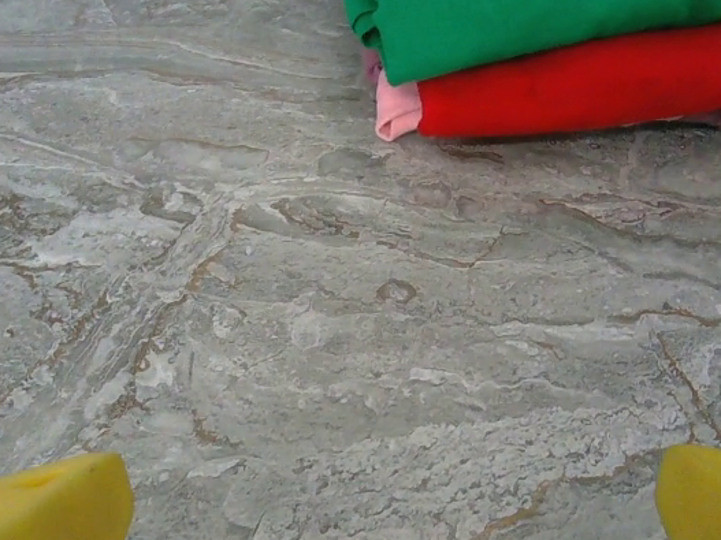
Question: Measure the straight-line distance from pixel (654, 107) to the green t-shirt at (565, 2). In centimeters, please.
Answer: 6.1

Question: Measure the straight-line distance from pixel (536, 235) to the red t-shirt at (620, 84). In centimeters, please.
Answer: 7.7

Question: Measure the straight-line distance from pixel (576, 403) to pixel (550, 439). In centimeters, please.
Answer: 1.6

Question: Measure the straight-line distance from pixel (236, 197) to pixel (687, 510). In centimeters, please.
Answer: 19.8

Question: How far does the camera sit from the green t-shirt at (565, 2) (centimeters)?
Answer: 21.7

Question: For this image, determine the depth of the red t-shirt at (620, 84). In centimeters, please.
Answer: 22.4

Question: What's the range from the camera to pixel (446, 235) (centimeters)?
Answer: 22.0

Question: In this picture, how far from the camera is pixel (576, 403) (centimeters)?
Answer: 17.0

